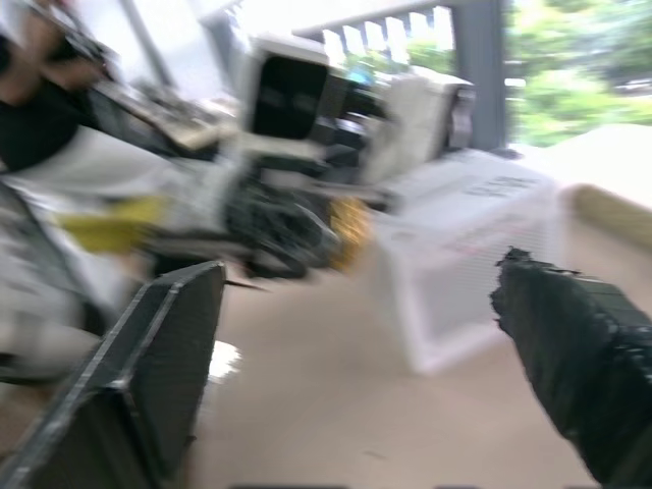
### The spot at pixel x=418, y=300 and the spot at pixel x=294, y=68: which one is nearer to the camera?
spot at pixel x=294, y=68

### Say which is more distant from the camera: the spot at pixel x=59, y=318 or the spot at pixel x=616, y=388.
spot at pixel x=59, y=318

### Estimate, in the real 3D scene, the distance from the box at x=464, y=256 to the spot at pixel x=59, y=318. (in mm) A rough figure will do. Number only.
358

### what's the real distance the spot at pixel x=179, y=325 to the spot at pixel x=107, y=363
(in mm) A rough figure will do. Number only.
15

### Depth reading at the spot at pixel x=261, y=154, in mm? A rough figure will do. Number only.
207

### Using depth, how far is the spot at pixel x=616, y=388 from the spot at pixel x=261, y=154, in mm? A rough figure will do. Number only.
177

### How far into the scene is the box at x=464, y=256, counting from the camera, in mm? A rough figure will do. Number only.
330

